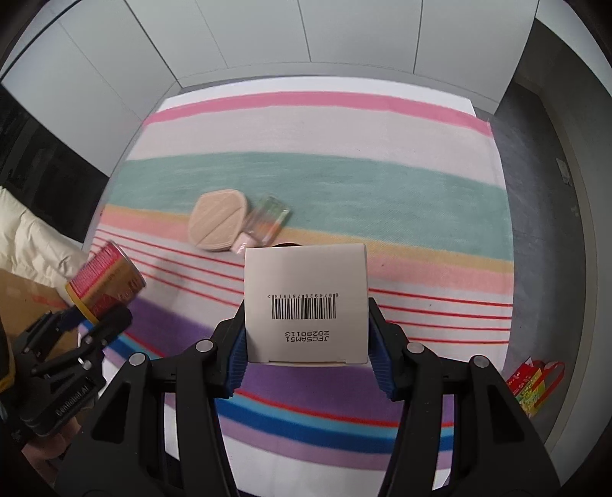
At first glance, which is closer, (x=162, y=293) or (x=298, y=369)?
(x=298, y=369)

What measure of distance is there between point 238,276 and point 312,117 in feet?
0.654

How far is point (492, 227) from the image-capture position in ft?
0.606

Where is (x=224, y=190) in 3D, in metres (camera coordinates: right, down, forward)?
(-0.083, -0.050, 0.224)

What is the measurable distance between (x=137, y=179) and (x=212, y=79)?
119.6 centimetres

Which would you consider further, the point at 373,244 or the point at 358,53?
the point at 358,53

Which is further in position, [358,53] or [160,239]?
[358,53]

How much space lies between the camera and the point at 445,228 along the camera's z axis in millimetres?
193

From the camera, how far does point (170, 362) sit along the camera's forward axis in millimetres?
69

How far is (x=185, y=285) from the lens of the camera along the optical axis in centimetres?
21.7

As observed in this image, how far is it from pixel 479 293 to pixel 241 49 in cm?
128.7

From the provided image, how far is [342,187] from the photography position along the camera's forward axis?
22.2 centimetres

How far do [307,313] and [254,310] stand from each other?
21 mm

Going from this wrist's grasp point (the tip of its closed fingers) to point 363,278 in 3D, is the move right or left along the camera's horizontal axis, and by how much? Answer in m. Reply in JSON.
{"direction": "right", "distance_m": 0.021}

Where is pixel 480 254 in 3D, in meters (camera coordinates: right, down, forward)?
(0.165, 0.013, 0.180)

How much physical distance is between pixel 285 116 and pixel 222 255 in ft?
0.605

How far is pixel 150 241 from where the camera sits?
0.241m

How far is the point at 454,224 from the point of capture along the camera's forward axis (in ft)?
0.633

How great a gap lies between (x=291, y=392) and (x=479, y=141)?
0.342m

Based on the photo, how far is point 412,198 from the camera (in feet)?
0.680

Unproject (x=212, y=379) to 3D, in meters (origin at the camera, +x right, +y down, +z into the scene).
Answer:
(-0.031, 0.046, 0.064)

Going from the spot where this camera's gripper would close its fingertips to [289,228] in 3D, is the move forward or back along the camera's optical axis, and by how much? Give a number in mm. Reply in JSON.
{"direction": "forward", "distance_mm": 88}

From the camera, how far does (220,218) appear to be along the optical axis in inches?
8.32

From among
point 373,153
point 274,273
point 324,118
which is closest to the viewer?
point 274,273

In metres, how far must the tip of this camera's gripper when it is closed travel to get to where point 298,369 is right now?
0.087

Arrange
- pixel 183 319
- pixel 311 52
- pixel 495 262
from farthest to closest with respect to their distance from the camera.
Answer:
pixel 311 52 → pixel 183 319 → pixel 495 262

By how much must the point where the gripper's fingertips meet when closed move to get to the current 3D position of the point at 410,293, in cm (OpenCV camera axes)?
(8.6, 0.8, 5.3)
